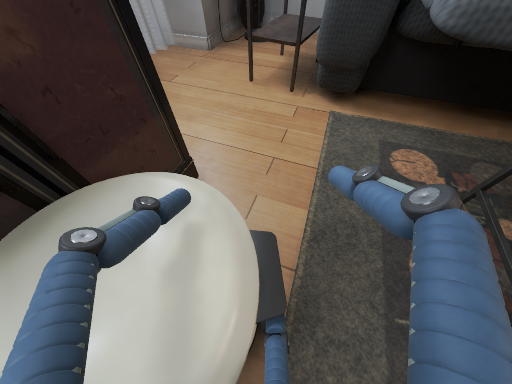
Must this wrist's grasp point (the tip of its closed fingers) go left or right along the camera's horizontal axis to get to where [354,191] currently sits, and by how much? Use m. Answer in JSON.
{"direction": "right", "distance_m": 0.046}

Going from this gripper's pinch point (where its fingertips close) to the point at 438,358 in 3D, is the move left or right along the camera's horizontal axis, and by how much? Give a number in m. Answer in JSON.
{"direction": "right", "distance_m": 0.027}

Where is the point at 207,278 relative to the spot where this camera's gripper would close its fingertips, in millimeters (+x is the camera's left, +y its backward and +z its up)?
(43, 20, -35)

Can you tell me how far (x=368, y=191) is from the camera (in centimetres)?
9.0

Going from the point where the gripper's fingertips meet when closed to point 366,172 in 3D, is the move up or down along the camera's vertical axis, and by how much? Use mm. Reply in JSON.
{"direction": "up", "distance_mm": 40}

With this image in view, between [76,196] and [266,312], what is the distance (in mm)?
210

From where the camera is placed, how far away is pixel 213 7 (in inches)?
51.17

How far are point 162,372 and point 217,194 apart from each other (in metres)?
0.141

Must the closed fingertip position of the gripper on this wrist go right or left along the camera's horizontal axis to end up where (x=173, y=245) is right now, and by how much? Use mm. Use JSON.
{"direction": "left", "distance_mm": 71}

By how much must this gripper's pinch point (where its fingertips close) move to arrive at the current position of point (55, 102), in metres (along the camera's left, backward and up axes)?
(0.295, -0.115, 0.158)

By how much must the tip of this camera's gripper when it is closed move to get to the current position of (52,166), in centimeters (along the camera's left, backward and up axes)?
(32.0, -13.4, 6.9)

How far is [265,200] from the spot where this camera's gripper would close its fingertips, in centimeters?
47.2

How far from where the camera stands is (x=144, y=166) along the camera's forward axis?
1.513 feet

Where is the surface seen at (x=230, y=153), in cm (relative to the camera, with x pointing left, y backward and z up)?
(10.1, -76.7, 15.3)

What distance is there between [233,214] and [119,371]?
127 mm

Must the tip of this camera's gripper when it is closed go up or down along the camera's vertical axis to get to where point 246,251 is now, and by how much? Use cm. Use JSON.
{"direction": "down", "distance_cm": 2.3}

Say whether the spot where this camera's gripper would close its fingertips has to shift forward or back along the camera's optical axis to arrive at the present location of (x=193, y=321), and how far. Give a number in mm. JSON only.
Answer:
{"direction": "back", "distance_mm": 36}

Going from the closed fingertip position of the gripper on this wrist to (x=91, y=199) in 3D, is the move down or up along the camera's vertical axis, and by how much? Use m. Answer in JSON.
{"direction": "up", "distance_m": 0.022}

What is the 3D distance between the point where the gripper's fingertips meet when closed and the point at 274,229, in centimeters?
42.2

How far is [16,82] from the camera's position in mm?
240
